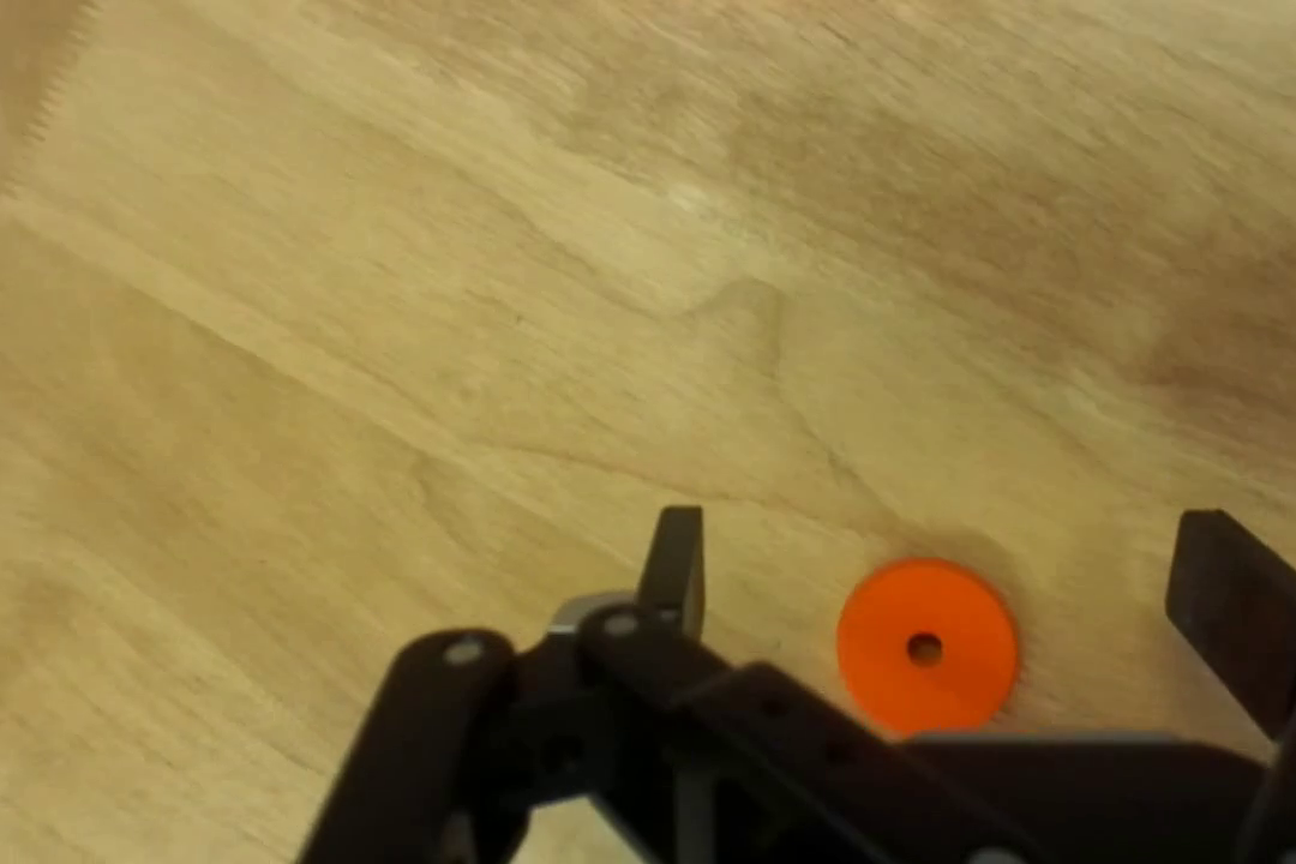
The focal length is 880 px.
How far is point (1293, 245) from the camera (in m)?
0.175
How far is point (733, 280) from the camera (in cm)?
19.4
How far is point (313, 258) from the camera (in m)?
0.212
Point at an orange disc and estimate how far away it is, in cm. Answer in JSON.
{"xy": [925, 625], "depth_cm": 17.9}
